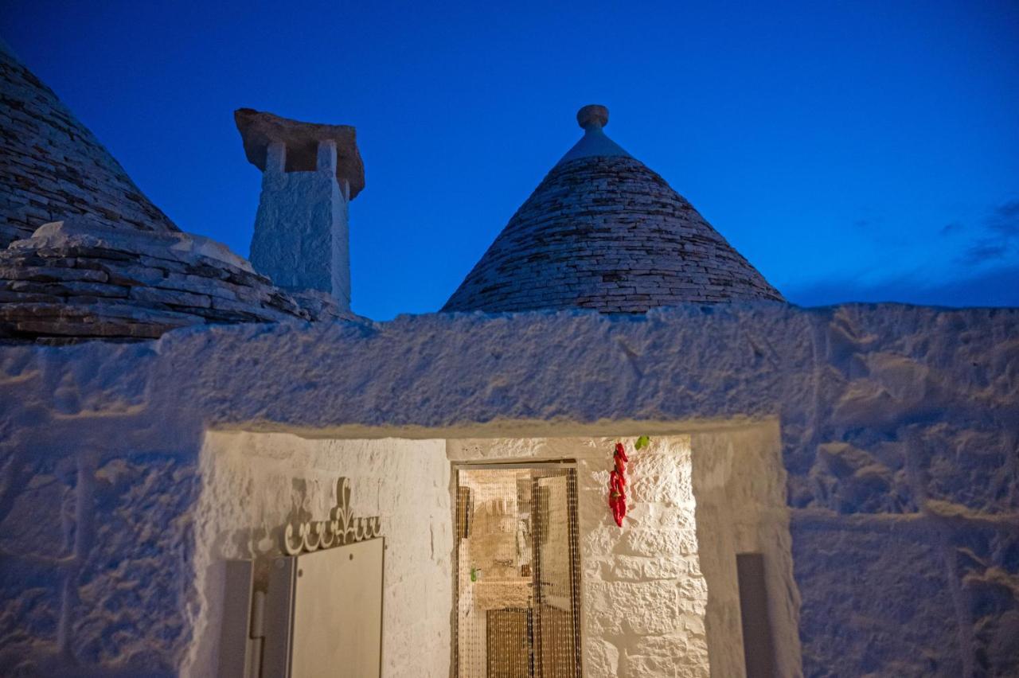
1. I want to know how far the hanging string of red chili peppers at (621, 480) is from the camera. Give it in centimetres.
That's 361.4 cm.
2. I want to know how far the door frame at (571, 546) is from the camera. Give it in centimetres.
That's 367.9 cm.
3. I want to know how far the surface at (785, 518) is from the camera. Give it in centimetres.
That's 141.4 cm.
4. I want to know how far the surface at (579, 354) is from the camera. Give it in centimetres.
That's 144.6 cm.
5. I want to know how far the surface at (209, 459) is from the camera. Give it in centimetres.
That's 148.2 cm.
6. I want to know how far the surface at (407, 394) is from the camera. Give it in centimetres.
That's 145.8 cm.
